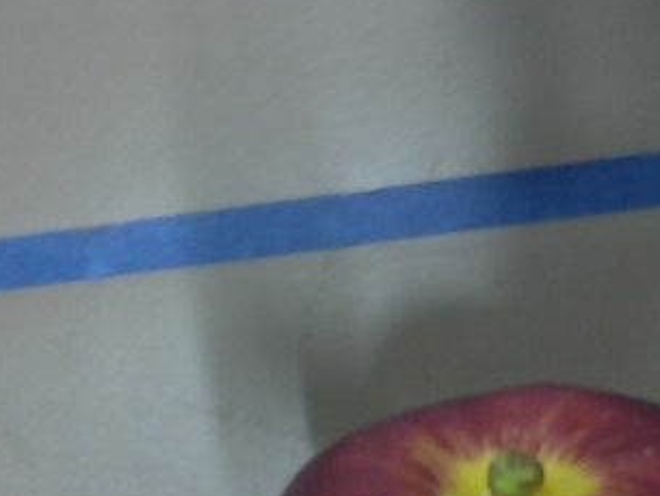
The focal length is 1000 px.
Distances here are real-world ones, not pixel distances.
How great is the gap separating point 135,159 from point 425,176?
5.6cm

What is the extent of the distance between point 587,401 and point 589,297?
0.05 metres

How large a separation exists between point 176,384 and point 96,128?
0.170 feet

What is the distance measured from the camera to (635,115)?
18.1cm

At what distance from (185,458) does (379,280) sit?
0.05 metres

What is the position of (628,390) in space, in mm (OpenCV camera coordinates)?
(57, 27, 188)

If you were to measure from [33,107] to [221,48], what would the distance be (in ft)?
0.13

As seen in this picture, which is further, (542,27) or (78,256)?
(78,256)

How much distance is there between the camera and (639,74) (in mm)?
180

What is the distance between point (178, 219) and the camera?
0.652 feet

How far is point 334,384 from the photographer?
7.78 inches

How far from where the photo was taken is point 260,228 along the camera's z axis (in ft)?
0.65

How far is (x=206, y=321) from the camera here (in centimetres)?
20.0

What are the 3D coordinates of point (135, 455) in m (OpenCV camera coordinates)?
(-0.039, 0.042, 0.206)

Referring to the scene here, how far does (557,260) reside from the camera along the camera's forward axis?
0.614 feet

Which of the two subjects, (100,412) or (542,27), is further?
(100,412)

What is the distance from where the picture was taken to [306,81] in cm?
19.0

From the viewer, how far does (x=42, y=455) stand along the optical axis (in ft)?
0.69

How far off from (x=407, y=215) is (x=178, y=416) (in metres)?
0.06

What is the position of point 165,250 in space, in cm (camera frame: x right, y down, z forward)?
(-3.2, 0.0, 20.0)

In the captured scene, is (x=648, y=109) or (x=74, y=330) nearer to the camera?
(x=648, y=109)
